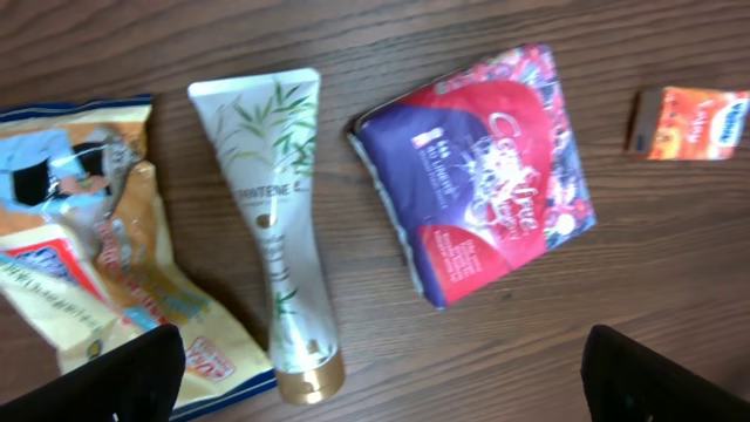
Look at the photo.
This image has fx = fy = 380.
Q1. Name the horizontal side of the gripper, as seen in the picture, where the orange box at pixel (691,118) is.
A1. right

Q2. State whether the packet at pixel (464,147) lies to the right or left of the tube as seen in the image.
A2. right

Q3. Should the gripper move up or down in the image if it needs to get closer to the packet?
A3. up

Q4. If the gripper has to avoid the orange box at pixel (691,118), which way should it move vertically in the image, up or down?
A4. down

